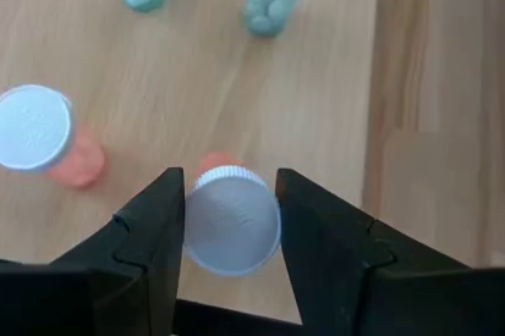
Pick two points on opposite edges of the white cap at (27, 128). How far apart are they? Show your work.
True size ≈ 2.6 cm
Edge pixels: (27, 84), (27, 170)
Size in the image = 170 − 84 = 86 px
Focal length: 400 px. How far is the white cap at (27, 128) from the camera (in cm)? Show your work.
Depth = focal length × true size / size in the image = 400 × 2.6 / 86 = 12.1 cm
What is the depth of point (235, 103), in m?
0.180
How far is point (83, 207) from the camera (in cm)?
16.7
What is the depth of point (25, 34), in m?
0.189
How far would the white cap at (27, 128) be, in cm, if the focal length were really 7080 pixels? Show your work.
Depth = focal length × true size / size in the image = 7080 × 2.6 / 86 = 214.0 cm
